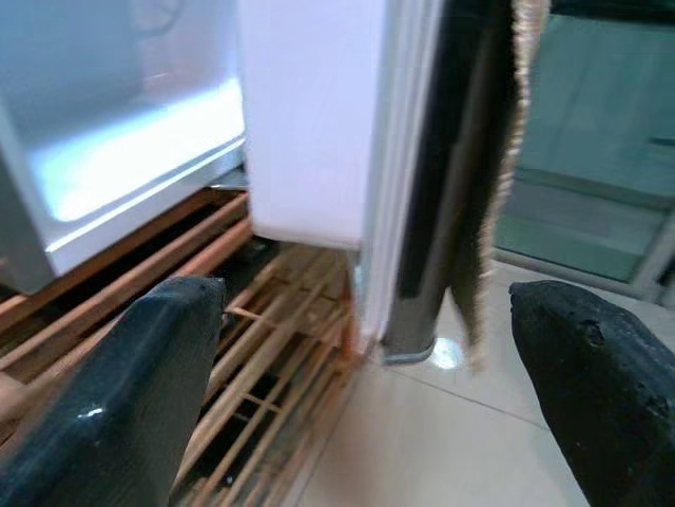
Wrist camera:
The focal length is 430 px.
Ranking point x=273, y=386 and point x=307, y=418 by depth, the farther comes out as point x=307, y=418.
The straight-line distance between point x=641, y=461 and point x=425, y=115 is 119 millimetres.
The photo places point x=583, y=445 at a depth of 75 millimetres.
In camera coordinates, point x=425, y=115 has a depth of 150 millimetres.
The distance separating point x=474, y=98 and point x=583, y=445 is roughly 110 millimetres.
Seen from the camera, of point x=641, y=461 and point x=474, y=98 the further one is point x=474, y=98.
